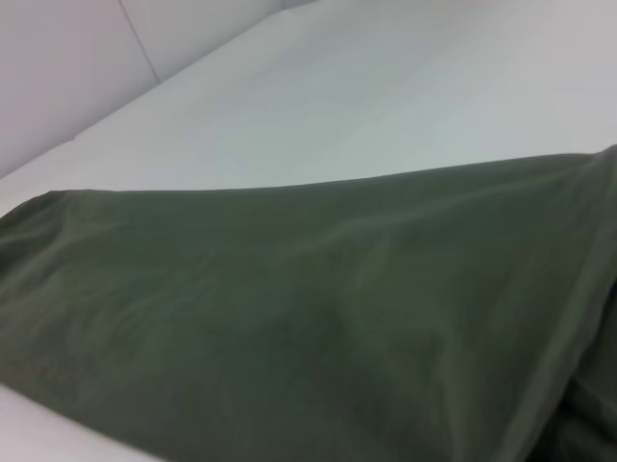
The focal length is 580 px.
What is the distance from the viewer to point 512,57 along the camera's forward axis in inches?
22.35

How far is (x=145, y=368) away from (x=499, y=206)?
22.2 centimetres

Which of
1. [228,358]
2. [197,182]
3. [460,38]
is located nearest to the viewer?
[228,358]

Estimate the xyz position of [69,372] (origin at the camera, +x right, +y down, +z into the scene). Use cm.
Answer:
(-14.5, 8.3, 35.1)

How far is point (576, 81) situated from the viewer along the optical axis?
1.536 ft

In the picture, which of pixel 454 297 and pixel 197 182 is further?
pixel 197 182

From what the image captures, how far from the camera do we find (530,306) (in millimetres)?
264

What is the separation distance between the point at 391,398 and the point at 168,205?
0.350 m

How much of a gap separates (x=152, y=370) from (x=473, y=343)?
0.570 ft

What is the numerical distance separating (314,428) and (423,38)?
60.7 centimetres

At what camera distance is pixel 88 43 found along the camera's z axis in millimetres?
985

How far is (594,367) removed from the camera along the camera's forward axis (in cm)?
22.4

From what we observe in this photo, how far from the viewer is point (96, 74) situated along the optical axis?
99.9cm

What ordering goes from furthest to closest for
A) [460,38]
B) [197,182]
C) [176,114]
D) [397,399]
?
[176,114]
[460,38]
[197,182]
[397,399]

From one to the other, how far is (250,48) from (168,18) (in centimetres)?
16.6

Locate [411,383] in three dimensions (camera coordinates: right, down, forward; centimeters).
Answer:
(4.2, 6.5, 25.2)

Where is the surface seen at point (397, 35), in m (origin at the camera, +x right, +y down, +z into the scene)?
(0.113, -0.270, 0.797)

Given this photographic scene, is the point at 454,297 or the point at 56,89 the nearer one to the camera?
the point at 454,297

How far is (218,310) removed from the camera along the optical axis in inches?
13.79

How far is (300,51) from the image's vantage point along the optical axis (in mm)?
923

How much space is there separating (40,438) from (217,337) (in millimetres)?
103

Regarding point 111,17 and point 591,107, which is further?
point 111,17

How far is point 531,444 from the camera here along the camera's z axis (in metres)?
0.209
